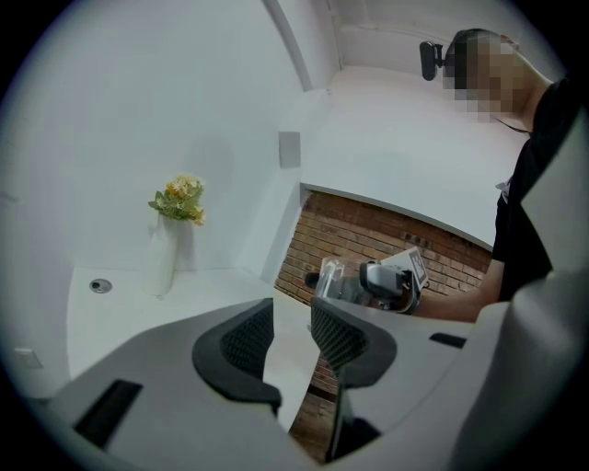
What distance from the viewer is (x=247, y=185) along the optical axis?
66.6 centimetres

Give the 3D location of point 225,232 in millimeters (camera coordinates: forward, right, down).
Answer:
(640, -338, -11)

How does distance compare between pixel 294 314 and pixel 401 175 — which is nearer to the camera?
pixel 294 314

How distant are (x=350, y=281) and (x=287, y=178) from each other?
0.79m

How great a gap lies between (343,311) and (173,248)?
43.4 cm

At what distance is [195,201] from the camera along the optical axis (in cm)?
32.1

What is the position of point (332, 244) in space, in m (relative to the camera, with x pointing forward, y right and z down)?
(0.860, 0.245, 0.062)

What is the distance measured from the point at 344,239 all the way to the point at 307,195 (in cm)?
39.8

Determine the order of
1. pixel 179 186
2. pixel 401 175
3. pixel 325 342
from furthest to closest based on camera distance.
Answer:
pixel 401 175 > pixel 179 186 > pixel 325 342

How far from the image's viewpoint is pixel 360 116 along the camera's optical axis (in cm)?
76.0

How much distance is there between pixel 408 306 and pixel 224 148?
28.09 inches

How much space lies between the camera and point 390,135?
675 millimetres

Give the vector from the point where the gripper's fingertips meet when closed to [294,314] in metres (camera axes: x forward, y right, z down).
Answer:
(0.422, -0.008, 0.279)

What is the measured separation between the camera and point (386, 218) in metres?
0.77

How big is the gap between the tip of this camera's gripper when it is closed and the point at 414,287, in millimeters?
162

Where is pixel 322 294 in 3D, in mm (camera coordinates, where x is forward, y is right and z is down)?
(137, 30, 63)

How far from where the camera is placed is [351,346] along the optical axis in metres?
0.06

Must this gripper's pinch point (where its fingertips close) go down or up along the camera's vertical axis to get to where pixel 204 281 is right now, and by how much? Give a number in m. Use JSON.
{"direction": "down", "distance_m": 0.139}

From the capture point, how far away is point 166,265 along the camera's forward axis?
298 mm

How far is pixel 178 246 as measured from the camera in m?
0.44

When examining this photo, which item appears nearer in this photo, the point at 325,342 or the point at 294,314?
the point at 325,342

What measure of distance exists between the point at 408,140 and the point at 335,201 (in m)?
0.65

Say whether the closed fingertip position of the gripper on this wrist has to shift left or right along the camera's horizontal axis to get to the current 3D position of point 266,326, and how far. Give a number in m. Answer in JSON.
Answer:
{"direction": "left", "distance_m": 0.029}

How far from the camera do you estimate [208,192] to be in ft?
1.64

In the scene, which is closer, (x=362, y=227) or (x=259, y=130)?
(x=259, y=130)

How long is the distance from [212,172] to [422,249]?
1.17m

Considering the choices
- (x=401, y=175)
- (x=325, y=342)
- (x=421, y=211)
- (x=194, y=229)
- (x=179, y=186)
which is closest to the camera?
(x=325, y=342)
